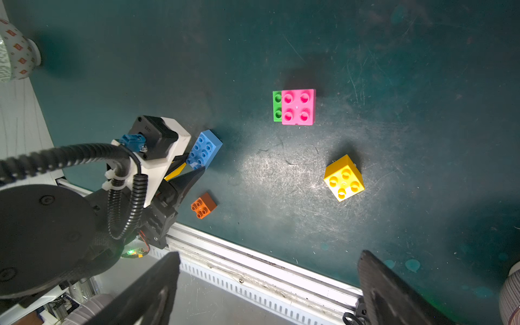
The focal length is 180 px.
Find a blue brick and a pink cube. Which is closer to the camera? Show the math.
Blue brick: pixel (208, 143), depth ≈ 27.8 cm
Pink cube: pixel (298, 100), depth ≈ 17.9 cm
Comparison: 17.9 < 27.8
Closer: pink cube
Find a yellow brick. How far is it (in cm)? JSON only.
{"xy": [344, 178], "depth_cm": 20.1}
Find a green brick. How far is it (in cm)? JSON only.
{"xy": [275, 114], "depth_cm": 20.8}
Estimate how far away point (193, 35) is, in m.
0.27
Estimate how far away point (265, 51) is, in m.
0.23
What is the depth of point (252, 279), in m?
0.36
